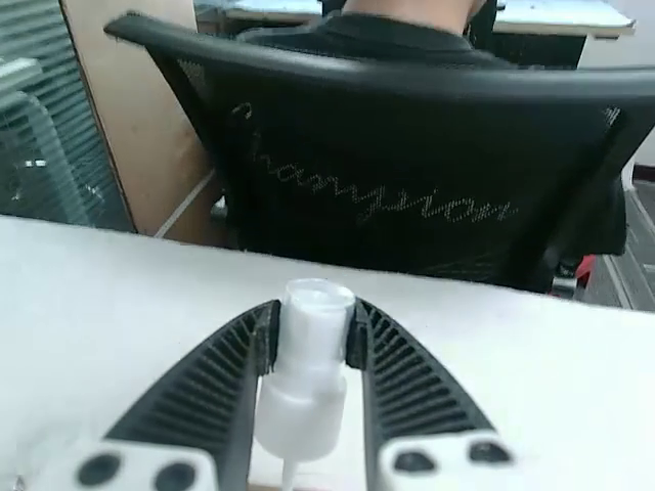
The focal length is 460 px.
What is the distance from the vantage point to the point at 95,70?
846 mm

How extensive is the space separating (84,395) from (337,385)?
0.788 ft

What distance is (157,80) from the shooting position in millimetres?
1005

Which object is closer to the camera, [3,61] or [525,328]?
[525,328]

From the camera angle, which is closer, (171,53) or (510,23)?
(171,53)

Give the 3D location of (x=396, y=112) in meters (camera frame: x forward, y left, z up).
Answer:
(0.363, -0.046, 0.105)

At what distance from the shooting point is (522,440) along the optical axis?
27.8cm

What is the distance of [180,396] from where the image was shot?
9.2 centimetres

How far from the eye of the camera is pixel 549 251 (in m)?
0.494

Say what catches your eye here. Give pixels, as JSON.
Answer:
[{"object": "black mesh chair", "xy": [409, 184]}]

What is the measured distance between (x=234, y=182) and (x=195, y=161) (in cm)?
68.1

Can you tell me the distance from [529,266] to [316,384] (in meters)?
0.442

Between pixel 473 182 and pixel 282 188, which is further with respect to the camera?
pixel 282 188

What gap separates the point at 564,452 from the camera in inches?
10.70

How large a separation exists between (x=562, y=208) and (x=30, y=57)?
0.891m

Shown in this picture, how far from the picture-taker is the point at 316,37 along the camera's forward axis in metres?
0.415

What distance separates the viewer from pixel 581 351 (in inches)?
12.86

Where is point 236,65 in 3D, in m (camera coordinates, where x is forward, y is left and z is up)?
(0.344, 0.075, 0.134)
